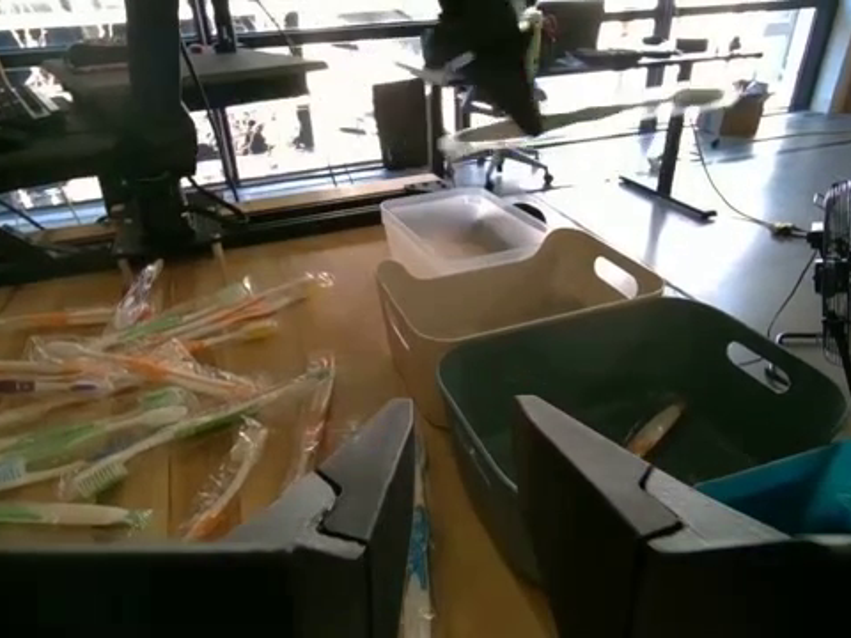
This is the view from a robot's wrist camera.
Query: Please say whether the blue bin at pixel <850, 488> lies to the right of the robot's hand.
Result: yep
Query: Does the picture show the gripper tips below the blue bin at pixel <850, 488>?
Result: nope
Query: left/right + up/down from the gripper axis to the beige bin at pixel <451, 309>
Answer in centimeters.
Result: 1.8 cm right, 11.6 cm down
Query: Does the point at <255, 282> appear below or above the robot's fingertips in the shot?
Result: above
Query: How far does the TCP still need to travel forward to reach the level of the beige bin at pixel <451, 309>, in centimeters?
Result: 38.7 cm
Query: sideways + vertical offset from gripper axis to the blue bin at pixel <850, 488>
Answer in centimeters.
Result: 21.3 cm right, 13.0 cm down
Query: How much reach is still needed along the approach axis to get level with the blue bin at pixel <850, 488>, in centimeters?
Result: 15.0 cm
